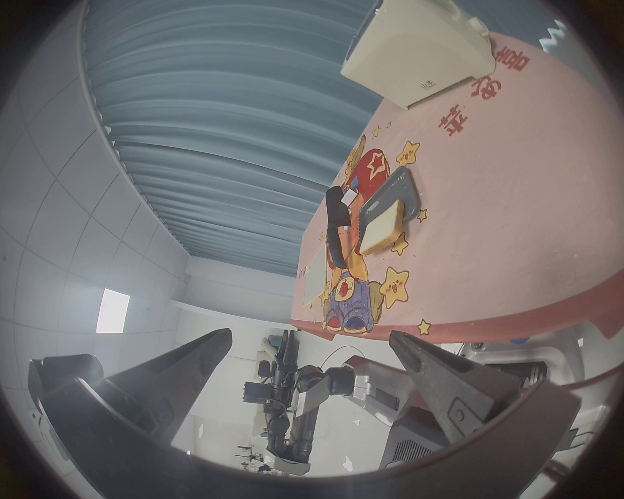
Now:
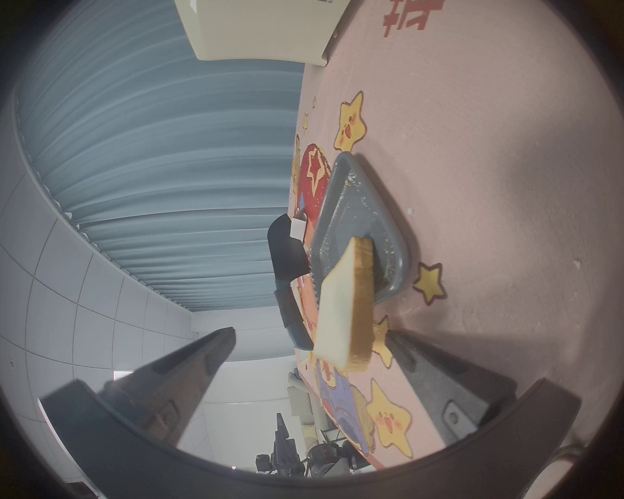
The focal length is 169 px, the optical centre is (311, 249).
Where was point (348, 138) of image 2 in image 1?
[405, 160]
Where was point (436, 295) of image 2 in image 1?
[423, 219]
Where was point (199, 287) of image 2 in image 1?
[207, 233]
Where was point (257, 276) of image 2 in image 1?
[265, 238]
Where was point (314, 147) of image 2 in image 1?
[380, 152]
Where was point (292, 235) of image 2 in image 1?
[342, 200]
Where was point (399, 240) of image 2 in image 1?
[415, 201]
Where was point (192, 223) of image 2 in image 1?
[229, 171]
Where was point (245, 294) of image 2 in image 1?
[247, 252]
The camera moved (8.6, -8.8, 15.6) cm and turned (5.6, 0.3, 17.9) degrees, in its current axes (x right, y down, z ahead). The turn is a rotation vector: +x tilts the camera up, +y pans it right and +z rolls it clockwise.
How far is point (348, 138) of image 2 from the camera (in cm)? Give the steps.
Same point in image 1: (405, 160)
Lens distortion: too large to triangulate
Estimated depth ≈ 13.0 cm
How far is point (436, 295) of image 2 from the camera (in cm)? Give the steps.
Same point in image 1: (423, 219)
Lens distortion: too large to triangulate
Estimated depth ≈ 6.2 cm
